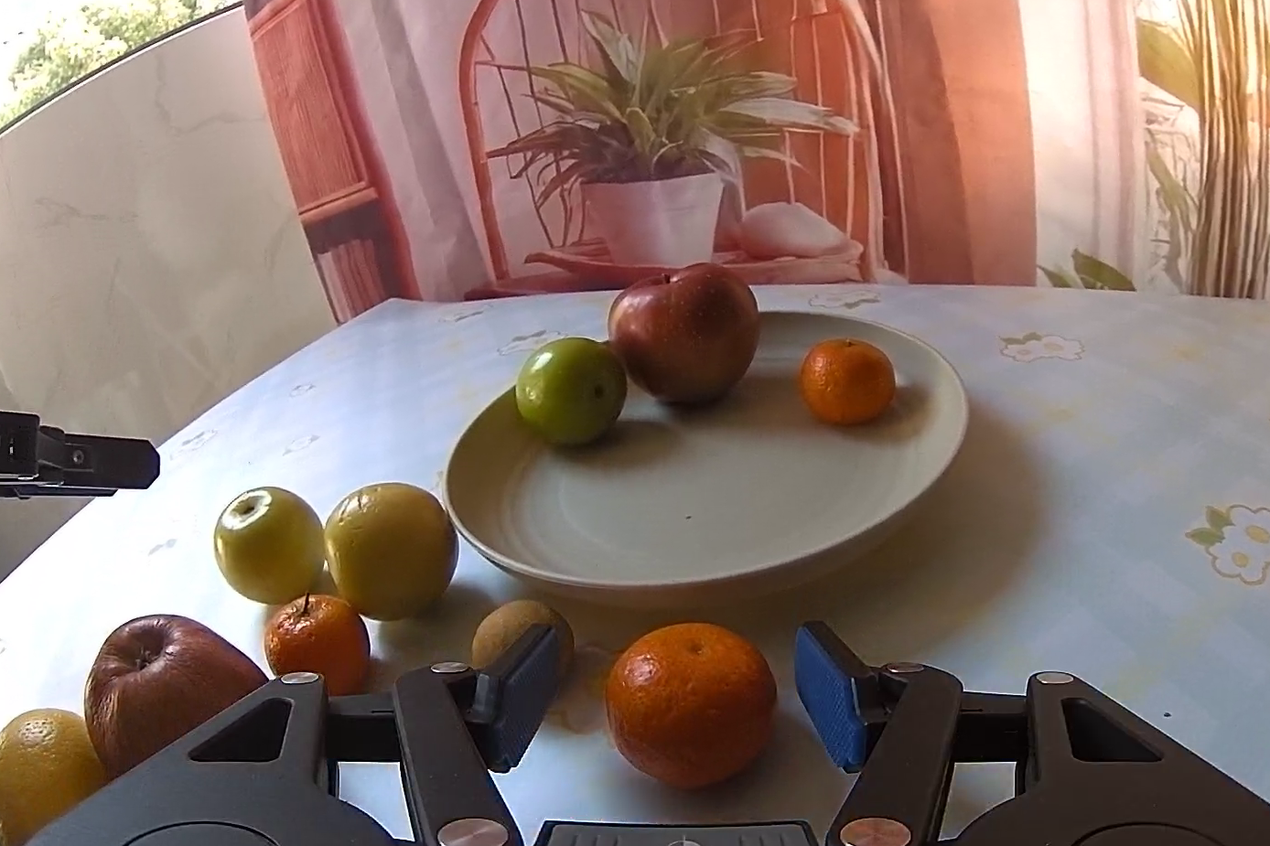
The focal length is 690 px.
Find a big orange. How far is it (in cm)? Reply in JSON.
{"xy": [692, 704], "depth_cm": 13.9}
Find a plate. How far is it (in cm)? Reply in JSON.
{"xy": [707, 513], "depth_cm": 24.2}
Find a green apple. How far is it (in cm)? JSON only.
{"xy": [571, 390], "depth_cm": 28.5}
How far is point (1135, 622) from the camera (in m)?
0.161
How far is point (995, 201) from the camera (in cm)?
47.5
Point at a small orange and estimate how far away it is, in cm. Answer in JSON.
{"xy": [845, 382], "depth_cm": 25.7}
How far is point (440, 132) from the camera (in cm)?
63.1
